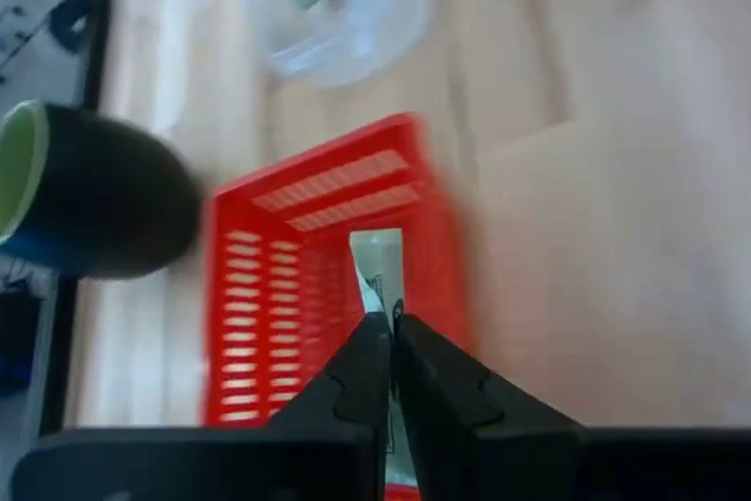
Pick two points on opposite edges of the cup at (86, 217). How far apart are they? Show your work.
Real size ≈ 9.3 cm
Edge pixels: (70, 274), (114, 121)
Size in the image = √((114 − 70)² + (274 − 121)²) = 159 px
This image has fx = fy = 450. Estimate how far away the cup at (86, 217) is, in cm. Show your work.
Depth = focal length × real size / size in the image = 450 × 9.3 / 159 = 26.3 cm
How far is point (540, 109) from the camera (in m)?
0.190
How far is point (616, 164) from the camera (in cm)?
16.9
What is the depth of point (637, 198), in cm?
16.3
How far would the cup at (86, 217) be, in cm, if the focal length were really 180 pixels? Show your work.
Depth = focal length × real size / size in the image = 180 × 9.3 / 159 = 10.5 cm
